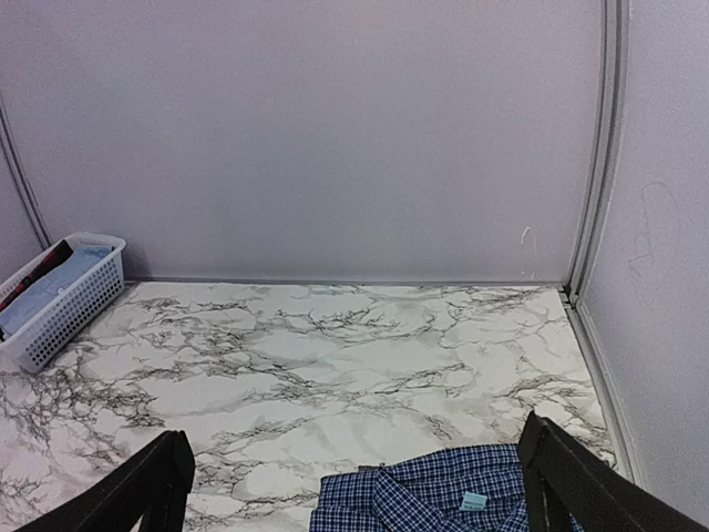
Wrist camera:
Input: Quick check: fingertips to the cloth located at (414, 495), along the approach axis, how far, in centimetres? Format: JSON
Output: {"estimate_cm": 10.1}
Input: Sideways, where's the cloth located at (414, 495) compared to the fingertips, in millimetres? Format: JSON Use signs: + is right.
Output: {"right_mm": 58}
